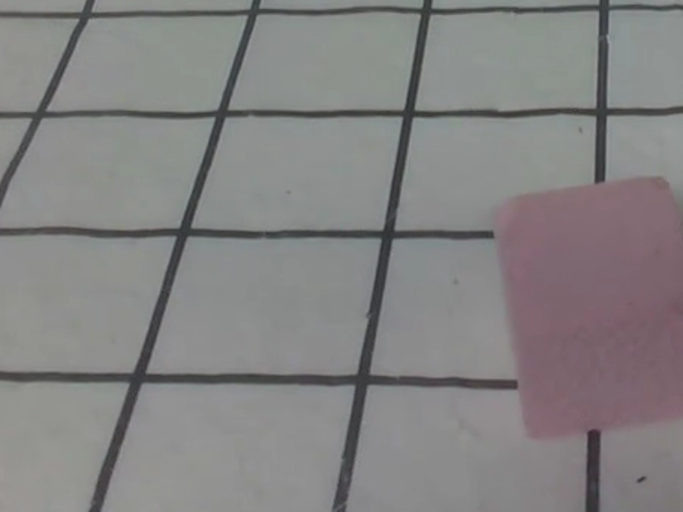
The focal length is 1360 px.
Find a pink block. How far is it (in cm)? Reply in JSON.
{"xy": [608, 306], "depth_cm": 24.7}
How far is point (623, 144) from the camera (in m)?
0.326
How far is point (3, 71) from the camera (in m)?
0.367
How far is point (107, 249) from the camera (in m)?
0.316
